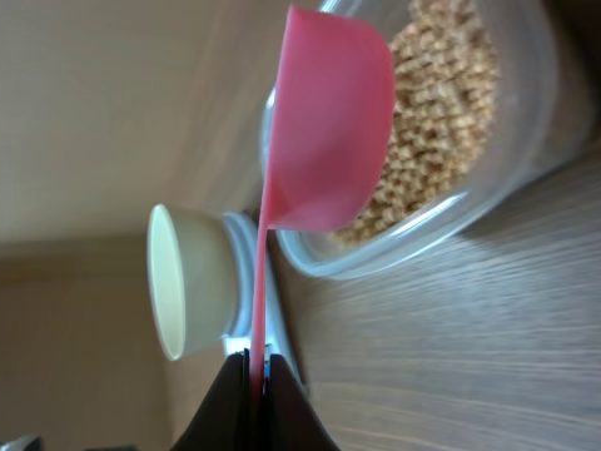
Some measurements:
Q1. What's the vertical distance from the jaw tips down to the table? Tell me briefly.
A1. The tips are 14.9 centimeters up.

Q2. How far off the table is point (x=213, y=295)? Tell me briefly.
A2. It's 7.2 centimeters up.

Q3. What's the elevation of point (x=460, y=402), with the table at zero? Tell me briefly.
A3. It's 0.0 centimeters up.

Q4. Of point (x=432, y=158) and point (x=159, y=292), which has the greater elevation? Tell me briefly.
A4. It's point (x=159, y=292).

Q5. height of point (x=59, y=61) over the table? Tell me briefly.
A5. It's 19.3 centimeters up.

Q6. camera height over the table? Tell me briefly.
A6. The camera is at 18.5 centimeters.

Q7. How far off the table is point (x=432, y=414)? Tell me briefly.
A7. It's 0.0 centimeters up.

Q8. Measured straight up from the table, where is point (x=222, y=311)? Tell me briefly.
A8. Its height is 6.2 centimeters.

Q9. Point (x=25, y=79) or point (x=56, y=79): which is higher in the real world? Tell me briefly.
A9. Point (x=25, y=79) is higher.

